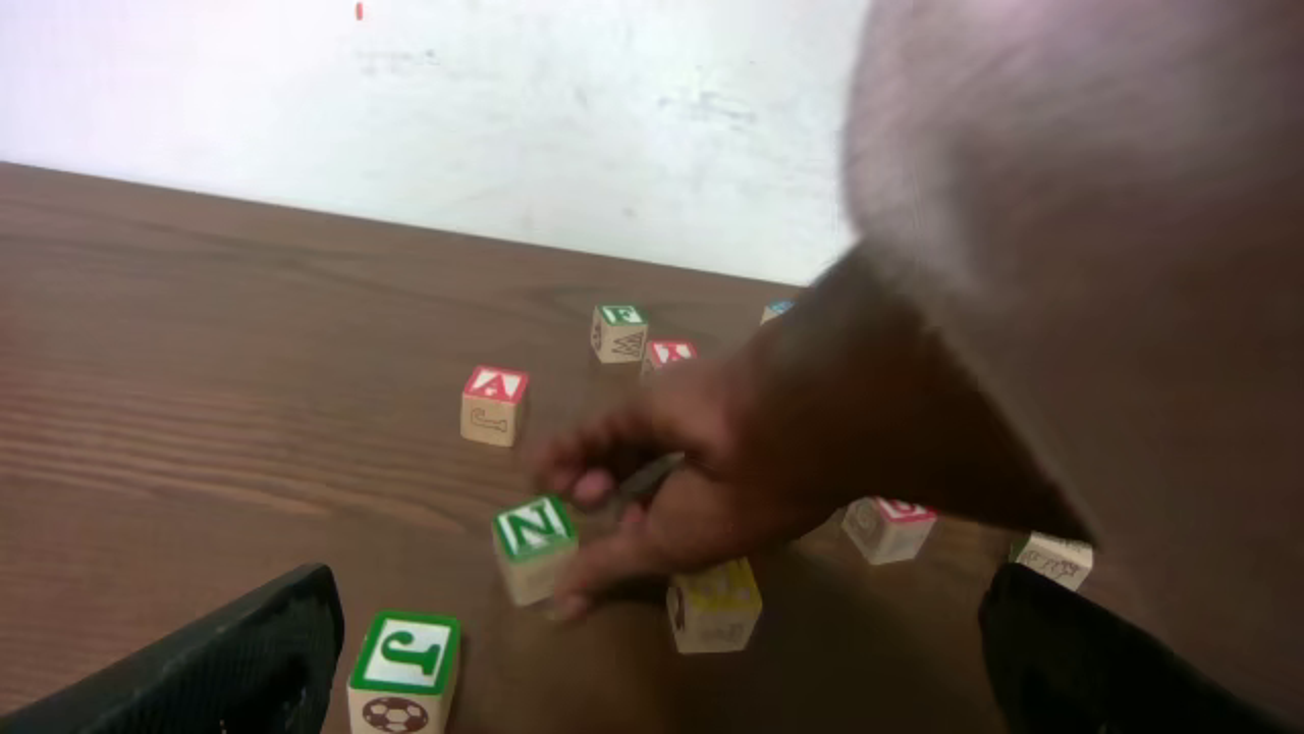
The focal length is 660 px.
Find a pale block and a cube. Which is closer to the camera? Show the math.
Pale block: pixel (714, 598), depth ≈ 26.6 cm
Cube: pixel (496, 386), depth ≈ 35.8 cm
Comparison: 26.6 < 35.8
Closer to the camera: pale block
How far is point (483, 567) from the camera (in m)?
0.294
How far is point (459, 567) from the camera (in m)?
0.292
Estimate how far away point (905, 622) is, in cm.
31.2
